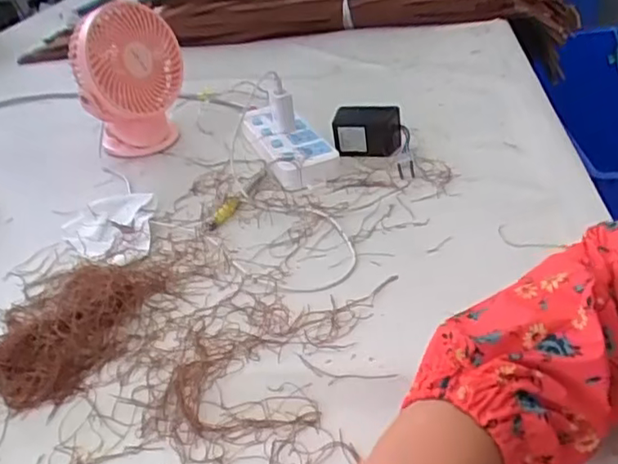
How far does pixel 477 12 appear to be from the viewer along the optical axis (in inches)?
41.39

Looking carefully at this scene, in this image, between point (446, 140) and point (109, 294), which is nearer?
point (109, 294)

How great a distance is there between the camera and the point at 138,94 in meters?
0.714

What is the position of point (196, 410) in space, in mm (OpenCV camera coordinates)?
(-78, 124, 414)

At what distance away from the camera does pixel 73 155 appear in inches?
40.41

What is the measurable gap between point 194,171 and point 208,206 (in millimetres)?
91

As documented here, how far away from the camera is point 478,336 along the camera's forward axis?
317mm

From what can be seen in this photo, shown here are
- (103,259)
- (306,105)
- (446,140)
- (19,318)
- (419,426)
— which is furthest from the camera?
(306,105)

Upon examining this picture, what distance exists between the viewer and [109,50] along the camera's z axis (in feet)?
2.197

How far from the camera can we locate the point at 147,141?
0.767 meters

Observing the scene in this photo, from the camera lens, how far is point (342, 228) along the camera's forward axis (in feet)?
1.885

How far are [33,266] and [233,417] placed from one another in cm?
28.9

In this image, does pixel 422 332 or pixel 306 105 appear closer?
pixel 422 332

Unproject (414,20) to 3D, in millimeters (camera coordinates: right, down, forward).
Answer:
(187, -373, 1051)

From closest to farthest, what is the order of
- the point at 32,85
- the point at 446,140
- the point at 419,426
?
the point at 419,426, the point at 446,140, the point at 32,85

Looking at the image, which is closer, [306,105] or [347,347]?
[347,347]

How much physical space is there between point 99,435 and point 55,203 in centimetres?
76.4

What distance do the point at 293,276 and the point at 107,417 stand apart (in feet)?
0.629

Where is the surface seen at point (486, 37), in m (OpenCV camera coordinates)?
(0.296, -0.323, 0.991)

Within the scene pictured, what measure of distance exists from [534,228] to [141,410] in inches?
14.42

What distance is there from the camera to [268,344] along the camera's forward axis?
45.8 cm

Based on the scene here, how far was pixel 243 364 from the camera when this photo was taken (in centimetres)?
43.7

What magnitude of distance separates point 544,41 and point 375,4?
33.0 cm
